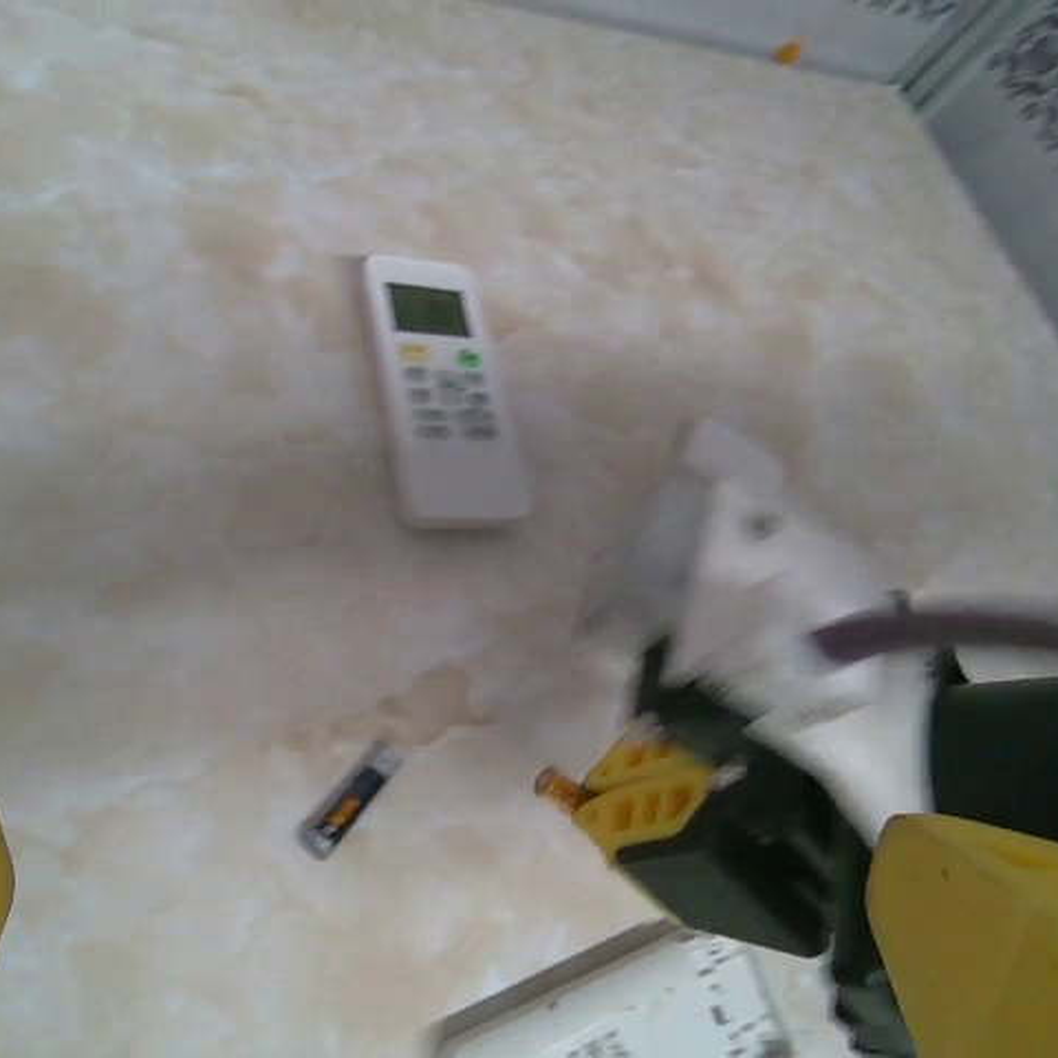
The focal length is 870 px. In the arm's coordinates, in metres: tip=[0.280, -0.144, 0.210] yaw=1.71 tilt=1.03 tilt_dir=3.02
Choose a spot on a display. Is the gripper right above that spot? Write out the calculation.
Display: at (428, 311)
Spot straight below the gripper: (165, 963)
Error right in the image ~ 0.070 m
Error up in the image ~ 0.260 m
Image right, in the arm's axes = (cos(yaw), sin(yaw)) = (cos(1.71), sin(1.71)) = (-0.139, 0.990)
Image up, in the arm's axes = (-sin(yaw), cos(yaw)) = (-0.990, -0.139)
Move = error right * image right + error up * image up = 0.070 * (-0.139, 0.990) + 0.260 * (-0.990, -0.139) = (-0.267, 0.033) m
New position = tip + move = (0.280, -0.144) + (-0.267, 0.033) = (0.013, -0.111) m
Length of the move = sqrt((-0.267)**2 + 0.033**2) = 0.269 m
Lined up (within 0.02 m)? 0.269 >= 0.02, so no
